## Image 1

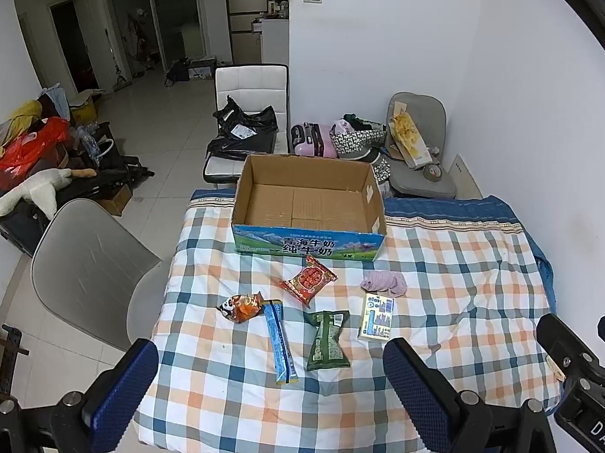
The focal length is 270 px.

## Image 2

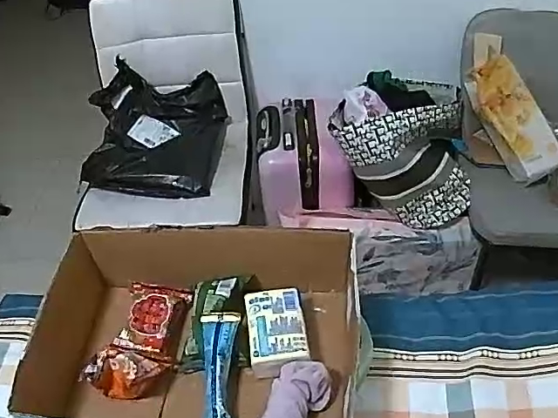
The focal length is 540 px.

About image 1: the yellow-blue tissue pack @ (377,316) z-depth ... 515mm
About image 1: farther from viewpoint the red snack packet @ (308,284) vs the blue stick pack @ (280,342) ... the red snack packet
